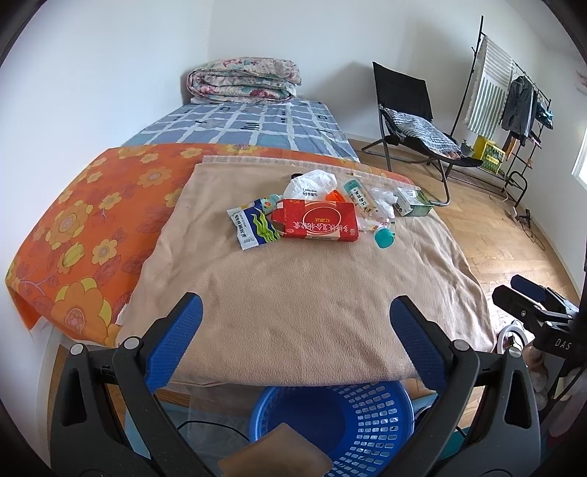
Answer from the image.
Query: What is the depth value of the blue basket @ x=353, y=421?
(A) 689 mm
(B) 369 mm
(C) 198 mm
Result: B
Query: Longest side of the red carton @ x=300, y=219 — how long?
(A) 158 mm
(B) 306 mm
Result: A
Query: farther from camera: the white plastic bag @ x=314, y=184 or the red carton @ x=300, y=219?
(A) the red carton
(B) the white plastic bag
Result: B
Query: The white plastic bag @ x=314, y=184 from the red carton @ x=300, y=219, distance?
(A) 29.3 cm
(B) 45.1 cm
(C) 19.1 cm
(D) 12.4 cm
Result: D
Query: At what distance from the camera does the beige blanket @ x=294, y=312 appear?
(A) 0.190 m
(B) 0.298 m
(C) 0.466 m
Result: B
